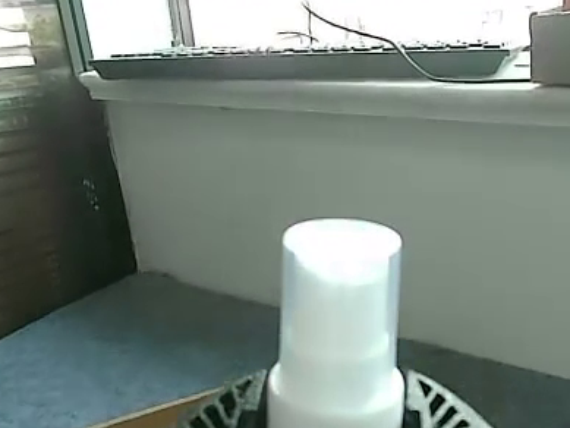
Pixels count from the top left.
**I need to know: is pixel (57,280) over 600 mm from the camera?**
Yes

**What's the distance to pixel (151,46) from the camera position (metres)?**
0.854 m

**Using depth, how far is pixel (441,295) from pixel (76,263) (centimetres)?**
46.3 cm

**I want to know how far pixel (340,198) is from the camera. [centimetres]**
65.1 cm

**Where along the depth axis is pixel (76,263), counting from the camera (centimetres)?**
84.0 cm

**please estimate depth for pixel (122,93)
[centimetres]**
74.2 cm

